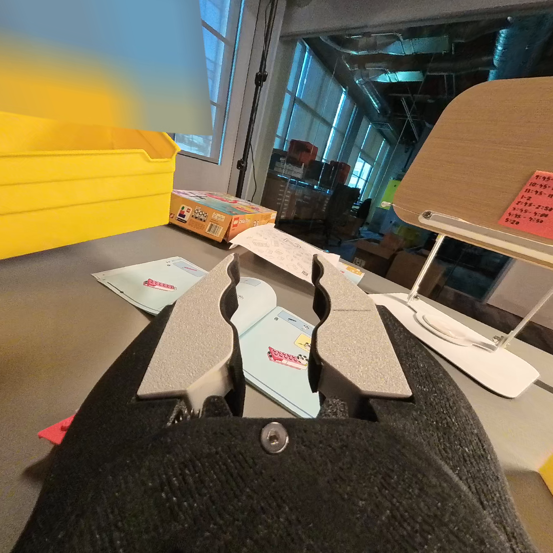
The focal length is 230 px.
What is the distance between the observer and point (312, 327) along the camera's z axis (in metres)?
0.295

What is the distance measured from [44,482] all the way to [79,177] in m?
0.214

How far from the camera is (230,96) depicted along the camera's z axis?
10.245 ft

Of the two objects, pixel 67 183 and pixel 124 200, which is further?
pixel 124 200

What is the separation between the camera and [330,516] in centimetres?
4.0

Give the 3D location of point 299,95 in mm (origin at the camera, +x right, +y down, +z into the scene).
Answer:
(403, -3179, 4081)

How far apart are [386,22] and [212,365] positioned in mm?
3484

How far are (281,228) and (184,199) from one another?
3614 mm

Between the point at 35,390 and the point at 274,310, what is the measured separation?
0.219m

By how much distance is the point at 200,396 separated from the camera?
0.213ft

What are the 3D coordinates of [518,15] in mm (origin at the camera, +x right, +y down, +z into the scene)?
(1877, -2027, 1803)

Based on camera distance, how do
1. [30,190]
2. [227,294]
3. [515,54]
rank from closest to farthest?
[227,294]
[30,190]
[515,54]

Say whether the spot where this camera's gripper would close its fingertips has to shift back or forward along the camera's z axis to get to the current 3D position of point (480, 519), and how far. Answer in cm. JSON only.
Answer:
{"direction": "back", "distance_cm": 11.3}

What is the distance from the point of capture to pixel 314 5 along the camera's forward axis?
2613 mm

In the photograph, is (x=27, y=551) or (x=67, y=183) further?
(x=67, y=183)

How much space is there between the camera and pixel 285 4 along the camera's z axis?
2700 millimetres

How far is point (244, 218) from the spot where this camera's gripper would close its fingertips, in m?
0.386

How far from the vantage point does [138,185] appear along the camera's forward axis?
24.0 centimetres

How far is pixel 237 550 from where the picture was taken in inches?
1.45

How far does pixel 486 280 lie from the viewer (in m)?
3.496

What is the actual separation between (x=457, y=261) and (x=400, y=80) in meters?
3.055

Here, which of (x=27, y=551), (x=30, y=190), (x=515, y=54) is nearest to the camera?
(x=27, y=551)

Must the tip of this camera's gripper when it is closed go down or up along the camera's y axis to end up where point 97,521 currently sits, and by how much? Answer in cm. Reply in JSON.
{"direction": "down", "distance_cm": 5.5}

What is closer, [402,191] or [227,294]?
[227,294]

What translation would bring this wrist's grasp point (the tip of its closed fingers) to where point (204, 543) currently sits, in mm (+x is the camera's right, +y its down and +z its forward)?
(-11, 57, -116)

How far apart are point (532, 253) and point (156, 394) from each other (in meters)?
0.418

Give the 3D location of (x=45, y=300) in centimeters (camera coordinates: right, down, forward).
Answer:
(-21.8, 2.3, 22.0)
